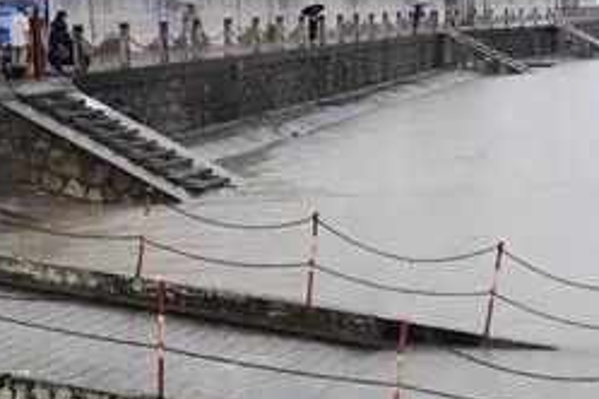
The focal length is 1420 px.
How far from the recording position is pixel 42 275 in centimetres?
1365

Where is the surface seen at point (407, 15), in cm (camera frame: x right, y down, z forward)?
(511, -867, 6690)

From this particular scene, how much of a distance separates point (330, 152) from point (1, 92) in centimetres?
1170

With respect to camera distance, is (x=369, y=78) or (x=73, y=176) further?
(x=369, y=78)

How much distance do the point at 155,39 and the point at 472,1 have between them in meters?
42.5

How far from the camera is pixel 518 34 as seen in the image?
73311mm

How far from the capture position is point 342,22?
2122 inches

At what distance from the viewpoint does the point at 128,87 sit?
27877mm

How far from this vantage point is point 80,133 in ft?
73.4

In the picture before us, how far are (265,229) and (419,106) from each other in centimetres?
2635

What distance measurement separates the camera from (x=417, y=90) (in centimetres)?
5208

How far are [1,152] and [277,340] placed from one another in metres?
10.1

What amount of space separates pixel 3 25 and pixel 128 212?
17.7 ft

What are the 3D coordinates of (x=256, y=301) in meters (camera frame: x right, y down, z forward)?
(-0.41, 0.98, 13.61)

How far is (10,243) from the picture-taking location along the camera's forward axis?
1919 cm

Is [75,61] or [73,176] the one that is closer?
[73,176]

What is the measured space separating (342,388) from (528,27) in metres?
65.5

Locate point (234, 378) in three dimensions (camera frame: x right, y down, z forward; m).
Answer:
(-0.54, 1.50, 11.87)

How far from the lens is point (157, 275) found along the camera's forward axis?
17.4 metres

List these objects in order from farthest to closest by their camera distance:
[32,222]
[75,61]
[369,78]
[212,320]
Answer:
[369,78] > [75,61] > [32,222] > [212,320]

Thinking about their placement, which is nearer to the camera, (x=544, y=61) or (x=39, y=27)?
(x=39, y=27)

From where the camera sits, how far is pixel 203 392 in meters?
11.3

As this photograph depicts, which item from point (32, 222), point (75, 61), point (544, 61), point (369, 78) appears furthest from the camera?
point (544, 61)
